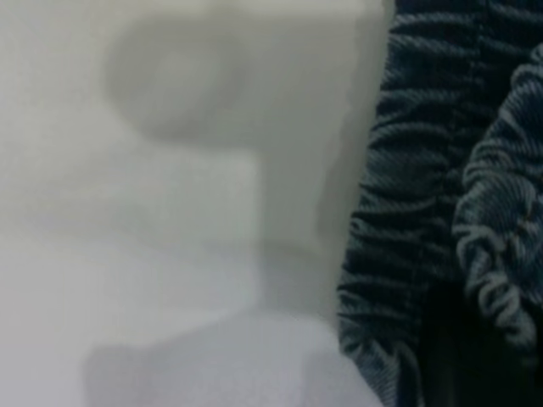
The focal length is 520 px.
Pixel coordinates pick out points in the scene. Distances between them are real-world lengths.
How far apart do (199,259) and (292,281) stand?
27mm

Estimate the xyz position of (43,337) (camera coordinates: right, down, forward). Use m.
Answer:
(-0.065, 0.036, 0.146)

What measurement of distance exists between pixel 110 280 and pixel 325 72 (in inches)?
3.19

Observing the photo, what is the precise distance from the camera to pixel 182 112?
0.135 meters

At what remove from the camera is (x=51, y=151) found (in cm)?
13.6

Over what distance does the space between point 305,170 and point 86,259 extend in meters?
0.064

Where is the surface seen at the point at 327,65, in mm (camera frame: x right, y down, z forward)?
(13, -37, 135)

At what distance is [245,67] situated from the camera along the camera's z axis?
0.438 feet

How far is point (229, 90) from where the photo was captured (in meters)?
0.134

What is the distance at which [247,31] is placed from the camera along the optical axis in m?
0.131

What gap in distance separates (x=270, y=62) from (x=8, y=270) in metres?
0.089

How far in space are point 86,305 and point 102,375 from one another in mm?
21

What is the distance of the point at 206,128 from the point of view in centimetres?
13.7

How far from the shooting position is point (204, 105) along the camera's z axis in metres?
0.135

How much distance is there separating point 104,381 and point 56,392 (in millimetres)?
14

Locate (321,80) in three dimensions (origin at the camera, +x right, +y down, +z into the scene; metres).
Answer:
(0.012, -0.034, 0.136)

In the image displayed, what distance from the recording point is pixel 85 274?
0.471 feet

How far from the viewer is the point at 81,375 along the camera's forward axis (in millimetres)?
149
